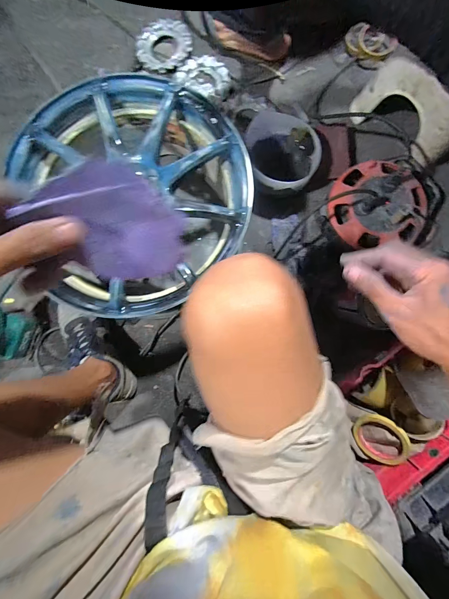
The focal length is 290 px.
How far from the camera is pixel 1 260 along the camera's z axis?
0.506 feet

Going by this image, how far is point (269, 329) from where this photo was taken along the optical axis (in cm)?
20.4

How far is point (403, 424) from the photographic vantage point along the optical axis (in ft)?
1.85

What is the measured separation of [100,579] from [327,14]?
3.504 feet

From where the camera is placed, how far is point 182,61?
688 millimetres

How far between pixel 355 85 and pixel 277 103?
0.597ft

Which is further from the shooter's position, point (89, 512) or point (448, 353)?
point (89, 512)

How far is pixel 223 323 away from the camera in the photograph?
0.21 m

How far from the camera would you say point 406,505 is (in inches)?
19.57

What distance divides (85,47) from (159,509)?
986 mm

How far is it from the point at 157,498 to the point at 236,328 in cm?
23.7

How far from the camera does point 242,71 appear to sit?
0.69m

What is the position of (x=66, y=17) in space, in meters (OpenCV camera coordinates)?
(-0.399, -0.712, 0.720)

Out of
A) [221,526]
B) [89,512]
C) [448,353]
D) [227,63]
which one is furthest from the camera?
[227,63]

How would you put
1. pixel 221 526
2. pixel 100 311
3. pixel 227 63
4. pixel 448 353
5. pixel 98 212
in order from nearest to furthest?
pixel 98 212 < pixel 448 353 < pixel 221 526 < pixel 100 311 < pixel 227 63

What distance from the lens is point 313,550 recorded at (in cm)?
25.2

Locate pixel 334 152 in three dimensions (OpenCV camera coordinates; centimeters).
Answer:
(24.9, -33.2, 64.0)

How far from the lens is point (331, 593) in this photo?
0.22 metres

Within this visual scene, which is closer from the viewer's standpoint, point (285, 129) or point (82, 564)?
point (82, 564)

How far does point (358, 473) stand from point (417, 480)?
239 millimetres

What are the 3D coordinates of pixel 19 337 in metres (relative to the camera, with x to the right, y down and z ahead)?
(-0.456, 0.083, 0.640)

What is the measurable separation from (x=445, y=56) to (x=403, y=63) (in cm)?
14.6
